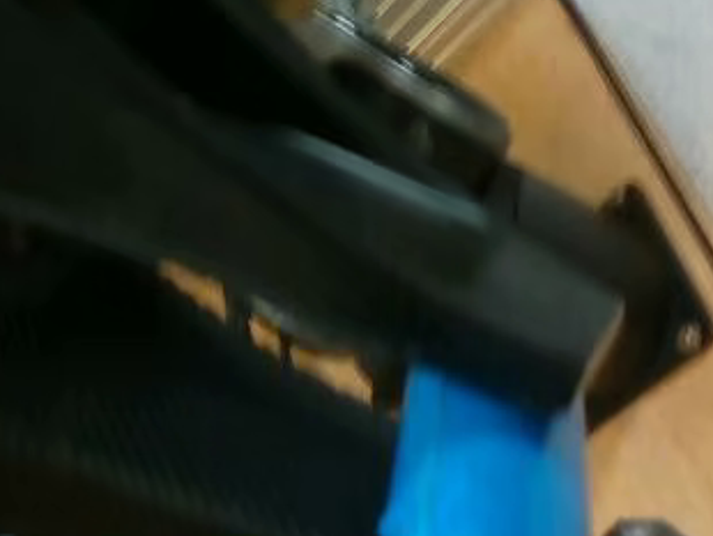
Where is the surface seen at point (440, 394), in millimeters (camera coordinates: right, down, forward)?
(8, 12, 138)

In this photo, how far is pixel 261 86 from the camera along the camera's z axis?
0.541ft

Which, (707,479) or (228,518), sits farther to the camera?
(707,479)

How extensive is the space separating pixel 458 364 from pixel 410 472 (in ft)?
0.042

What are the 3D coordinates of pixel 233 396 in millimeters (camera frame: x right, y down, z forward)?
(-14, 15, 160)

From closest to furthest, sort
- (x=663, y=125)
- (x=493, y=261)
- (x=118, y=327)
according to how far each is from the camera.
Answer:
1. (x=493, y=261)
2. (x=118, y=327)
3. (x=663, y=125)

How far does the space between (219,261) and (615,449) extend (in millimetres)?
391

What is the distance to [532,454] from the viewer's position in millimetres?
128

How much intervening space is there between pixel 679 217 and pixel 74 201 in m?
0.420

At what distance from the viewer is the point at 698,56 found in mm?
546

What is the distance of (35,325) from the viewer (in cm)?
16.2

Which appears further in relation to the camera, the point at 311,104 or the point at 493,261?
the point at 311,104

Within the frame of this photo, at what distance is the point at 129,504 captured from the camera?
0.148m

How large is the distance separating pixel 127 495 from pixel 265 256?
33mm

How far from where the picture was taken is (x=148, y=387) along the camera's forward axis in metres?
0.159

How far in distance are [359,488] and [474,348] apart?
0.087 ft

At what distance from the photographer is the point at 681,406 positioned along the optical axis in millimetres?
492

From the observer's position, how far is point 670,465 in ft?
1.595

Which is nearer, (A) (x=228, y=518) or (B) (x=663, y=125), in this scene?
(A) (x=228, y=518)

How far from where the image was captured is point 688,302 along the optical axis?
50.4 cm

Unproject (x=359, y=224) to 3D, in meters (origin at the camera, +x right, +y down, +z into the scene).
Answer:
(0.000, -0.004, 0.137)

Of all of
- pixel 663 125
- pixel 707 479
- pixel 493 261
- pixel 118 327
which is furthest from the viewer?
pixel 663 125
